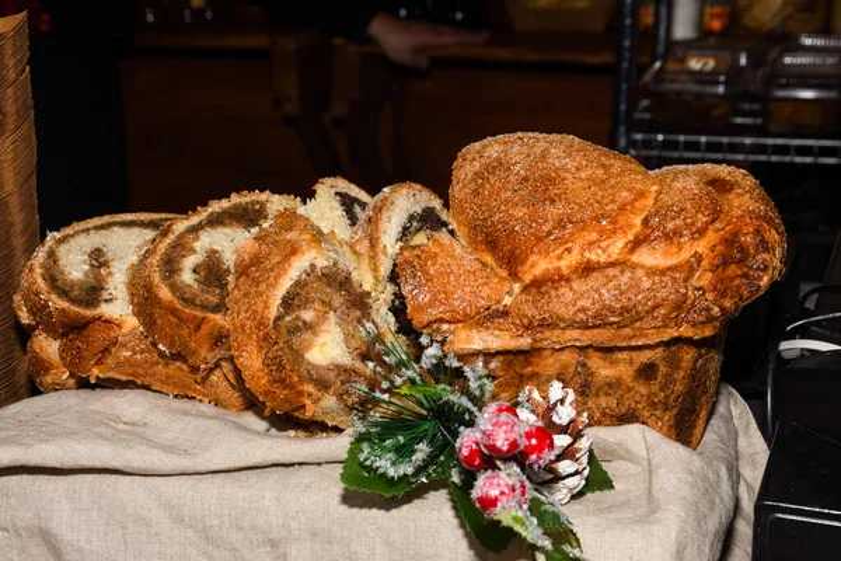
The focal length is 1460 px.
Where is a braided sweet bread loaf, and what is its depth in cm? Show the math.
Pixel: (596, 274)
Edge pixels: (405, 248), (756, 296)
Size in the image = sqrt((756 - 405)^2 + (296 - 248)^2) = 354 px
Actual size: about 19.6 cm
Distance from the camera = focal length * actual size / size in the image = 1460 * 19.6 / 354 = 80.8 cm
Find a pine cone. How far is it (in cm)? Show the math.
Pixel: (565, 439)
Edge pixels: (550, 384), (568, 501)
Size in the image = sqrt((568 - 550)^2 + (501 - 384)^2) = 118 px
Actual size: about 6.3 cm
Distance from the camera = focal length * actual size / size in the image = 1460 * 6.3 / 118 = 77.9 cm
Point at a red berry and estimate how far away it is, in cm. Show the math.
Pixel: (499, 492)
Edge pixels: (471, 491), (527, 492)
Size in the image = sqrt((527 - 471)^2 + (492 - 491)^2) = 56 px
Actual size: about 2.7 cm
Distance from the camera = focal length * actual size / size in the image = 1460 * 2.7 / 56 = 70.4 cm
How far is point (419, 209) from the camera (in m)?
0.892
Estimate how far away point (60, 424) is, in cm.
87.7
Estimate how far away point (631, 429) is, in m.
0.819
